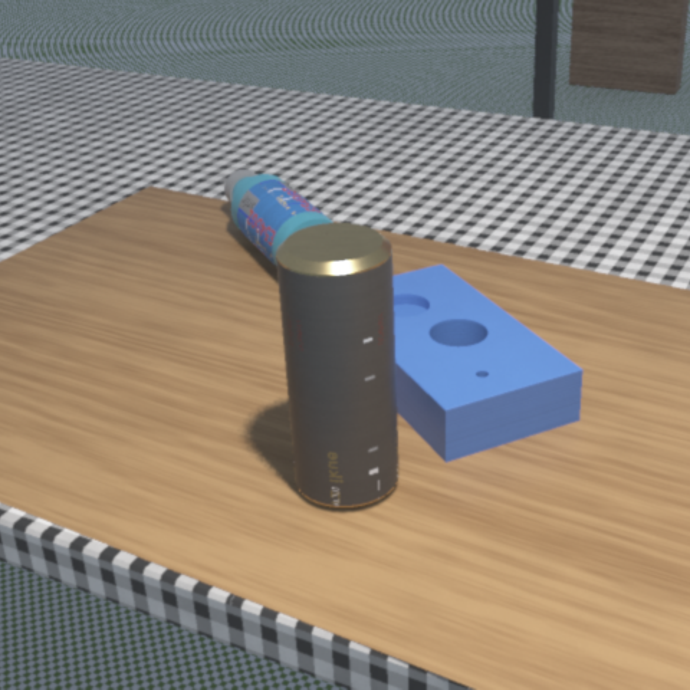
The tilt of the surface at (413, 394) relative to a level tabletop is 90 degrees.
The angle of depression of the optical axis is 29 degrees.
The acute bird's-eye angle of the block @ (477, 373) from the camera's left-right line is 66 degrees.
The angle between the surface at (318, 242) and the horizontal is 0 degrees.
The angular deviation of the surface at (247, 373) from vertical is 90 degrees.
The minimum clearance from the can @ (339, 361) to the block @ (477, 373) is 26 mm.
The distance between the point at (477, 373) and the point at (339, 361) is 118 mm.
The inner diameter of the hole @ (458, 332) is 34 mm.
